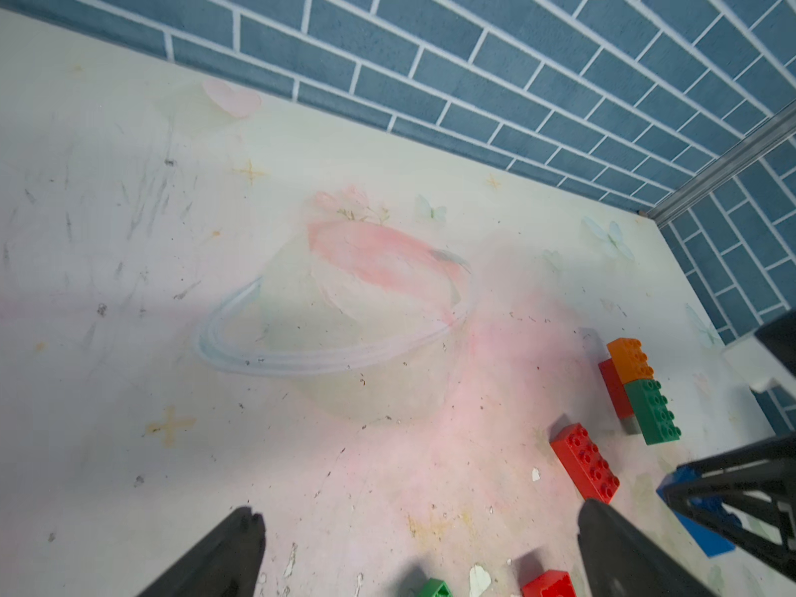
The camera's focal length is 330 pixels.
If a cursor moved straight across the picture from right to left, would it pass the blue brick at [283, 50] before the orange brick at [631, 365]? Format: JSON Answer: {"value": "no"}
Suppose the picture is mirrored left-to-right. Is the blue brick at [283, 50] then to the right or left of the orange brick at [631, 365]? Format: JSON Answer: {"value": "right"}
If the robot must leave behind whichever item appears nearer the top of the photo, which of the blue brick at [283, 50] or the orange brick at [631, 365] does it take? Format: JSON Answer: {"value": "the orange brick"}
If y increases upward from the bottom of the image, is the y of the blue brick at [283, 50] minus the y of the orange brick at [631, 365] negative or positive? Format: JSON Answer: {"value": "positive"}
